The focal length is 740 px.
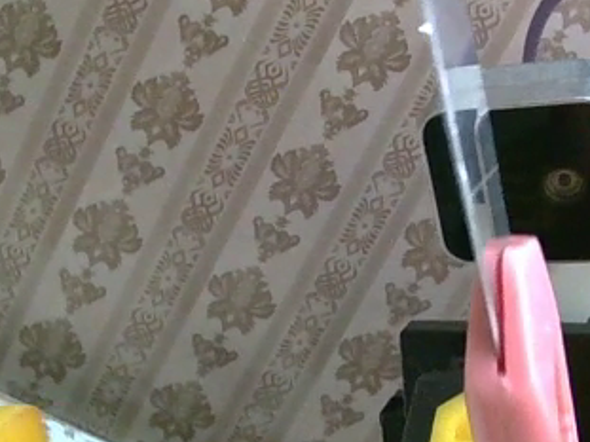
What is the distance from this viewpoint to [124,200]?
27.85 inches

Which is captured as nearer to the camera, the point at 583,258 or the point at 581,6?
the point at 583,258

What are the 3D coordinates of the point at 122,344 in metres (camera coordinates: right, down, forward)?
(-0.168, 0.120, 0.751)

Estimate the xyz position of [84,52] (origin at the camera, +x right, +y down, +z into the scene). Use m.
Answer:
(-0.188, -0.152, 0.670)

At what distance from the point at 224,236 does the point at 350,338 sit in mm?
158

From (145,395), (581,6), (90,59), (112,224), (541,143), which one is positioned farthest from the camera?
(145,395)

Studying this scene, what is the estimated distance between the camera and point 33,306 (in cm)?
74.7

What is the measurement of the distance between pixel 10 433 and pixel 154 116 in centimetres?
61.0

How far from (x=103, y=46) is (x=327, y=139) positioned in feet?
0.712

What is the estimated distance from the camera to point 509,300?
86 millimetres

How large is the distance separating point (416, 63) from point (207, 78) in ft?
0.618

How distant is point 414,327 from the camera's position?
193 millimetres

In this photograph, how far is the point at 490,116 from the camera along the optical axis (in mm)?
151

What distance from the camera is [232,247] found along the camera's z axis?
0.712m

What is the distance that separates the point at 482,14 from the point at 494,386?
0.600 m

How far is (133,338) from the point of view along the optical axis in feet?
2.454

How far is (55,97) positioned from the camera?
684mm

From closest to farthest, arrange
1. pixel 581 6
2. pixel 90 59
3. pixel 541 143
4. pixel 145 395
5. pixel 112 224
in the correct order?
pixel 541 143
pixel 581 6
pixel 90 59
pixel 112 224
pixel 145 395

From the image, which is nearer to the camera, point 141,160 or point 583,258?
point 583,258

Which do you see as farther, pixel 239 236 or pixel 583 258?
pixel 239 236

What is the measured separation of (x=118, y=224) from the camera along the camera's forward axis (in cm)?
71.5

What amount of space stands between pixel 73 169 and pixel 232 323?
0.209 meters

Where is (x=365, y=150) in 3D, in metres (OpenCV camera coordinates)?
(0.065, -0.065, 0.676)
